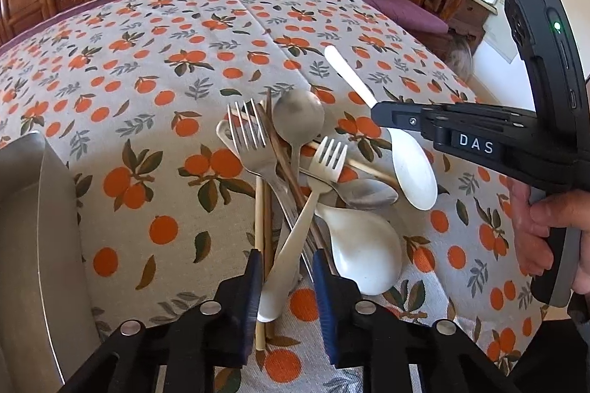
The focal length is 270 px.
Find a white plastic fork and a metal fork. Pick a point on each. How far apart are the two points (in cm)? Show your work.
White plastic fork: pixel (326, 166), depth ≈ 20.4 cm
Metal fork: pixel (256, 155), depth ≈ 19.1 cm
Offset in the image plane ≈ 5.3 cm
Depth offset = 20.4 - 19.1 = 1.3 cm
Straight-line distance = sqrt(offset in the image plane^2 + depth offset^2) = sqrt(5.3^2 + 1.3^2) = 5.5 cm
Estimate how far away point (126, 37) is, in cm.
28.6
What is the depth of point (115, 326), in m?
0.125
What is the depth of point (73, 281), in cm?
11.7
